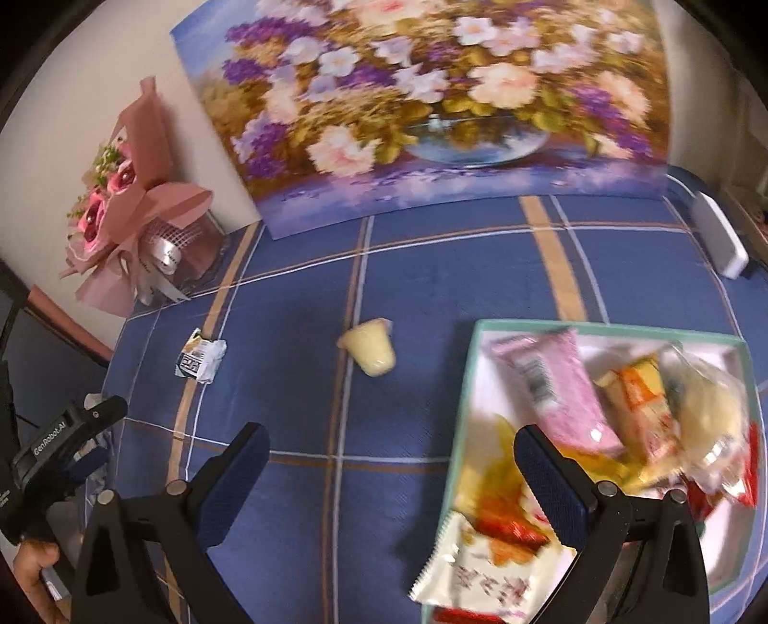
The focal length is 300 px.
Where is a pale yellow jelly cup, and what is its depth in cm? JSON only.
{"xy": [368, 349], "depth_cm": 22.8}
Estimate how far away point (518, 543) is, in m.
0.133
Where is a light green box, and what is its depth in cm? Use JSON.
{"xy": [480, 346], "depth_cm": 21.7}
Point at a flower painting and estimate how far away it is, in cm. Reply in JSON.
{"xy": [432, 106], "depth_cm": 24.1}
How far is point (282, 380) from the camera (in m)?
0.278
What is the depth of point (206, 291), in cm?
40.8
